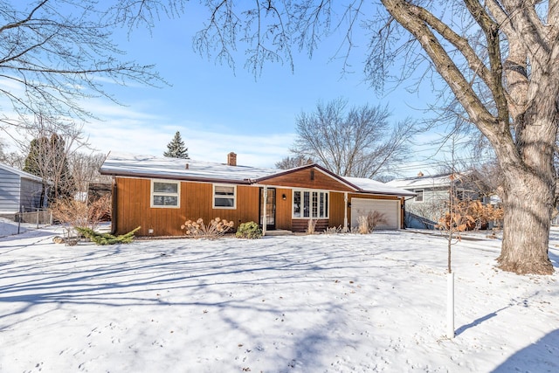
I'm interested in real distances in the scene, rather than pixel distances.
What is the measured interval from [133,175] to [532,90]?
1141 centimetres

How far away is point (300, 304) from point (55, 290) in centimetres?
361

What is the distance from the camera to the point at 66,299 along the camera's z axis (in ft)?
13.1

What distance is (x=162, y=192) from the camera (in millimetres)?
11430

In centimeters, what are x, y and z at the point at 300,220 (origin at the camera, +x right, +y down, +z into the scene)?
(106, 169, 1459)

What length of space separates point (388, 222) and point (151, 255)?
1462 centimetres

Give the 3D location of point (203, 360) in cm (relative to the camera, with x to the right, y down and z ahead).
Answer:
(-70, 158, 269)

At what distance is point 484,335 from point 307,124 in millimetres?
27593

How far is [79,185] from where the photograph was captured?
2131cm

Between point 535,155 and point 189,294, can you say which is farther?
point 535,155

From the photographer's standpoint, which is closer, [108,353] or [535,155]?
[108,353]

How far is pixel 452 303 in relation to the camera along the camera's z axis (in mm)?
3457

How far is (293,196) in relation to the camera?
14469 mm

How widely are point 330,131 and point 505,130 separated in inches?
952

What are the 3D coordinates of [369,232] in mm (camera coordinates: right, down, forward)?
(4558, 2334, 14875)

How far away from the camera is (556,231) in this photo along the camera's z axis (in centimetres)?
1997

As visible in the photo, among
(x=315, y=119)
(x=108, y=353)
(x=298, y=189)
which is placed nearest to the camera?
(x=108, y=353)

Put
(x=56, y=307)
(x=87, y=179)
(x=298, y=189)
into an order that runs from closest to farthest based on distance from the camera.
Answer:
1. (x=56, y=307)
2. (x=298, y=189)
3. (x=87, y=179)

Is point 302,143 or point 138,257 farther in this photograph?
point 302,143

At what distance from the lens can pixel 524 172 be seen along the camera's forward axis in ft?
19.6

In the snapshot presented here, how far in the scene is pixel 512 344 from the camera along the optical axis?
340 cm

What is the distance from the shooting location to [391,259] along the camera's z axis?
7.61 meters

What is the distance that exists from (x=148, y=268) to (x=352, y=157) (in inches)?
1020
